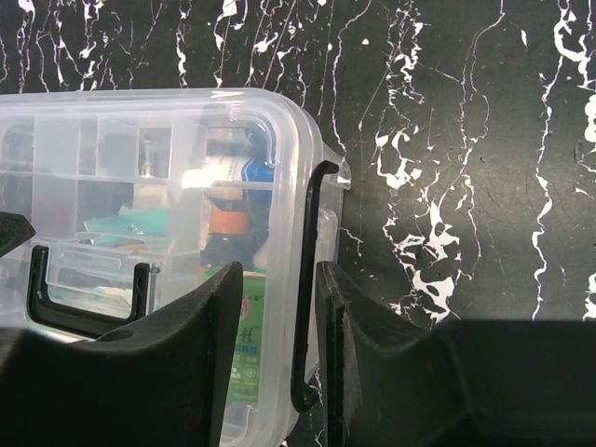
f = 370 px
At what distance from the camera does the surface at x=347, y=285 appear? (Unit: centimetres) roughly 11.2cm
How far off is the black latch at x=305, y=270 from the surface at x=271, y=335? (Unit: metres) roughly 0.031m
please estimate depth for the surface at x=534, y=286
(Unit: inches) roughly 9.2in
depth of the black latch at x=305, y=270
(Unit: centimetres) roughly 15.2cm
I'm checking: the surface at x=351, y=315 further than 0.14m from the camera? no
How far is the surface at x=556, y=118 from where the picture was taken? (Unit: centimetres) roughly 22.8cm
